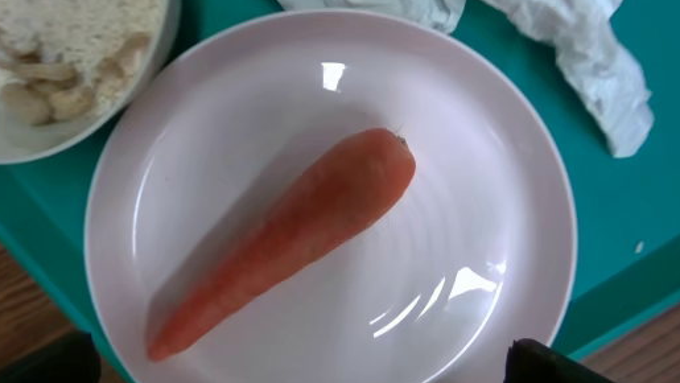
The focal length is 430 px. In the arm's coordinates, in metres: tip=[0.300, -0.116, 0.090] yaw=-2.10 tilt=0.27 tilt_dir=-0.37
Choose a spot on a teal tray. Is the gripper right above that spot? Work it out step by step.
Teal tray: at (650, 196)
Going straight down, the gripper lands at: (308, 261)
Gap right in the picture ≈ 0.140 m
Gap up in the picture ≈ 0.023 m
Picture right, in the arm's axes = (cos(yaw), sin(yaw)) = (cos(-2.10), sin(-2.10)) = (-0.505, -0.863)
Picture up, in the arm's axes = (-sin(yaw), cos(yaw)) = (0.863, -0.505)
Move = gap right × picture right + gap up × picture up = 0.140 × (-0.505, -0.863) + 0.023 × (0.863, -0.505) = (-0.051, -0.132) m
Goal = tip + move = (0.300, -0.116) + (-0.051, -0.132) = (0.249, -0.248) m
Length of the move = √((-0.051)² + (-0.132)²) = 0.142 m
Lined up (within 0.02 m)? 0.142 ≥ 0.02, so no
